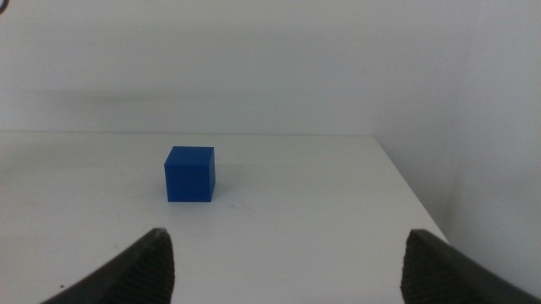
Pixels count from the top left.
The z-distance from the camera to the blue cube @ [190, 178] is forty-five centimetres.
The real width of the blue cube @ [190, 178] is roughly six centimetres.
